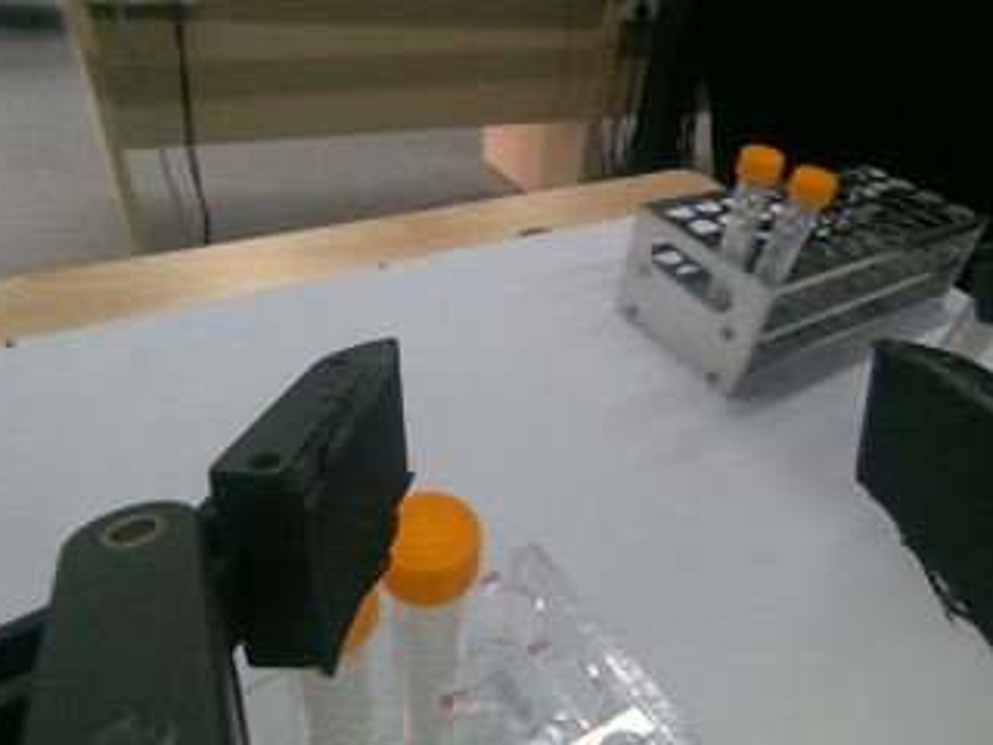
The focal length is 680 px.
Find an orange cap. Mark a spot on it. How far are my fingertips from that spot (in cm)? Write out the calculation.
Where the fingertips would meet: at (623, 384), depth ≈ 11.2 cm
Orange cap: at (429, 575), depth ≈ 12.8 cm
Forward = object depth − fingertip depth = 12.8 − 11.2 = 1.6 cm
Right of the fingertips ≈ -3.5 cm
Down from the fingertips ≈ 3.7 cm
Distance = √(forward² + right² + down²) = √(1.6² + (-3.5)² + 3.7²) = 5.3 cm
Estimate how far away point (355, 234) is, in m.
0.509
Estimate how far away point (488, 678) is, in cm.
16.6
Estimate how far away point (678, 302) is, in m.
0.391
